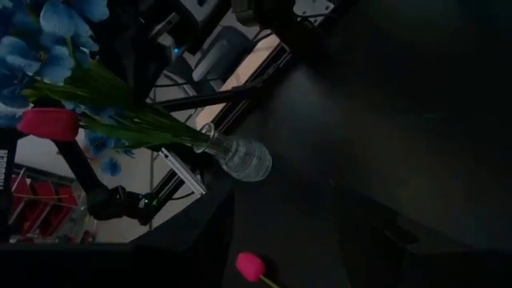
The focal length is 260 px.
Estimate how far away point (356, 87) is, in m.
0.40
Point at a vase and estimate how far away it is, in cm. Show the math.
Location: (242, 156)
Edge pixels: (226, 171), (239, 138)
Apparent size = √((239 - 226)² + (171 - 138)²) = 35 px
Real size ≈ 5.8 cm
Distance = focal length × real size / apparent size = 260 × 5.8 / 35 = 43.1 cm
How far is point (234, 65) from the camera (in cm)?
139.6
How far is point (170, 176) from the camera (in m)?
0.71
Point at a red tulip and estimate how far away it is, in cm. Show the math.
Location: (50, 123)
Edge pixels: (47, 138), (49, 108)
Apparent size = √((49 - 47)² + (138 - 108)²) = 30 px
Real size ≈ 2.9 cm
Distance = focal length × real size / apparent size = 260 × 2.9 / 30 = 25.1 cm
